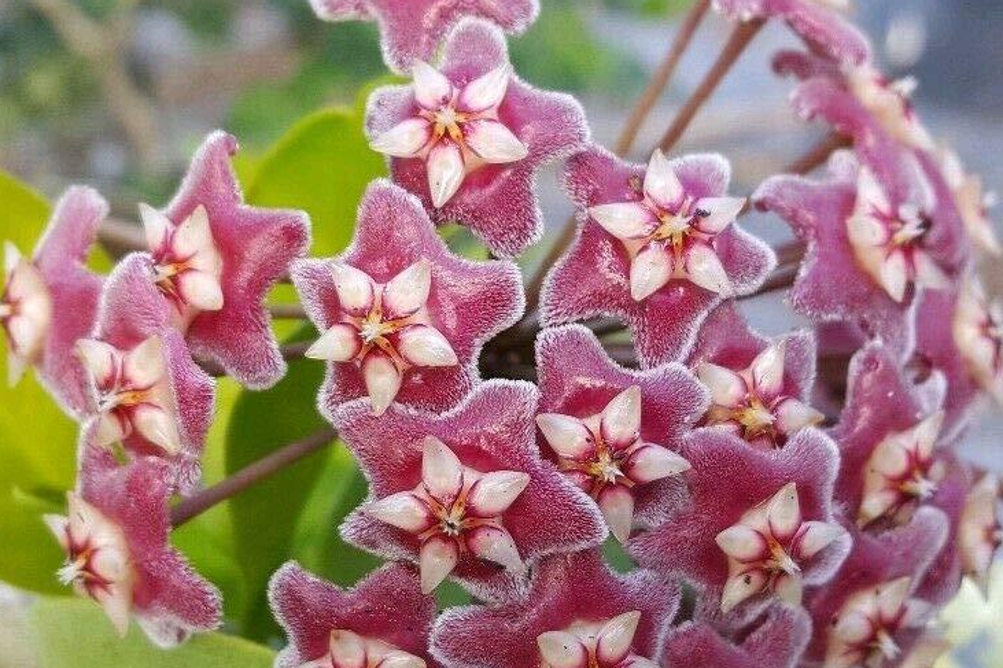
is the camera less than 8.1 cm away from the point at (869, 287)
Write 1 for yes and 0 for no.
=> 0
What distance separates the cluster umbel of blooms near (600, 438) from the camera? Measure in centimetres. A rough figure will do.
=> 14 cm
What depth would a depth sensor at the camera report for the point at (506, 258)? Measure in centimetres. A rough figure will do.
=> 15 cm
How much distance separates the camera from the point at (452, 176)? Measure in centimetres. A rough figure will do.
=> 14 cm
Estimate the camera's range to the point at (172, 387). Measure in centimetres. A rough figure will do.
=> 14 cm
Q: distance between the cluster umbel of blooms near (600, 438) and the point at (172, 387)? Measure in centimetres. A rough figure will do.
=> 3 cm
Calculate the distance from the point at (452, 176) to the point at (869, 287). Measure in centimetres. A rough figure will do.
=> 3 cm
